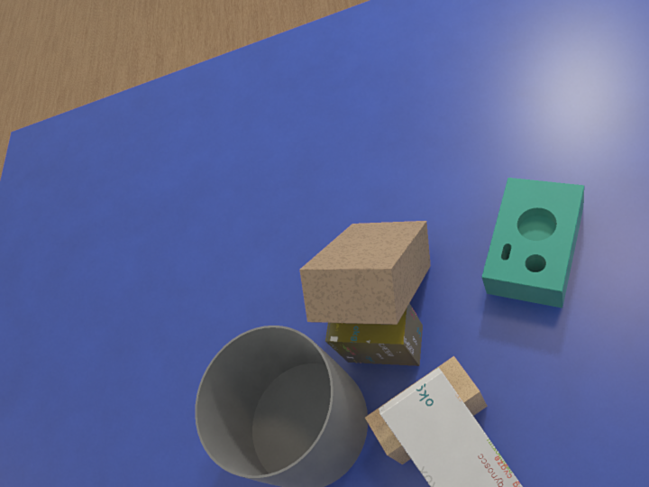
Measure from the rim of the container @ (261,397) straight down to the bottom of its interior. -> 104 mm
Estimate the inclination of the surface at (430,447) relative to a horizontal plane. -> 33 degrees
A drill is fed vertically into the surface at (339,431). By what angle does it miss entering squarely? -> 89 degrees
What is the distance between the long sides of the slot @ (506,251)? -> 7 mm
